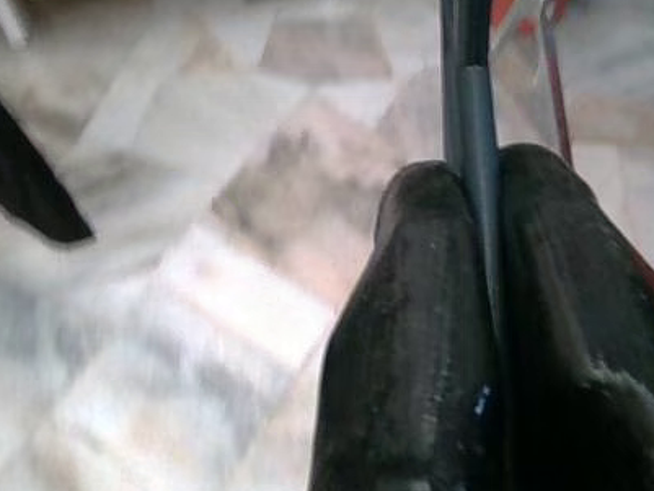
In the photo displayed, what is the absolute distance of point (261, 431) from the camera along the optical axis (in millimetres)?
885

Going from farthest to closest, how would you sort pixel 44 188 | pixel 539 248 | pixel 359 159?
pixel 359 159 → pixel 44 188 → pixel 539 248

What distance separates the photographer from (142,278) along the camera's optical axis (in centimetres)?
107.7

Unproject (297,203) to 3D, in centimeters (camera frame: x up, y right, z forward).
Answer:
(7.3, -4.8, 113.0)

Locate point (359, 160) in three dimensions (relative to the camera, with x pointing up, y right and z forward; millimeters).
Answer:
(152, 60, 1176)

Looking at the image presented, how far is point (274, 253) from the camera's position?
1.067m

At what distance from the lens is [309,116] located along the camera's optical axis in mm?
1271

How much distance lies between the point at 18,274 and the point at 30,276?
0.072 feet

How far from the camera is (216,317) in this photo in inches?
39.67

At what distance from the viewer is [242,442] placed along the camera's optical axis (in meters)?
0.880

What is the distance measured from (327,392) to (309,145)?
3.837 ft

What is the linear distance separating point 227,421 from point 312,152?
0.515m

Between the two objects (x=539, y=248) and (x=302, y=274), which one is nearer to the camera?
(x=539, y=248)

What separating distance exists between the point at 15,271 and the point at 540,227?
1.182 meters

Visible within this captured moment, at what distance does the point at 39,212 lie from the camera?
0.909 meters

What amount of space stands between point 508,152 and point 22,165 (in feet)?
2.872

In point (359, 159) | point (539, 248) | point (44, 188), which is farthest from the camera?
point (359, 159)

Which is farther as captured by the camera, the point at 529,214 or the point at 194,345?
the point at 194,345

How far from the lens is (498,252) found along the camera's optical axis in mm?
74

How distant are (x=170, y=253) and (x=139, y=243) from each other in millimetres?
63

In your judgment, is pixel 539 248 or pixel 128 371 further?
pixel 128 371

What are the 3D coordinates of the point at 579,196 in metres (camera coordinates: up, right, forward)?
(0.006, 0.031, 0.077)

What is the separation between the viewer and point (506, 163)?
8.6 cm
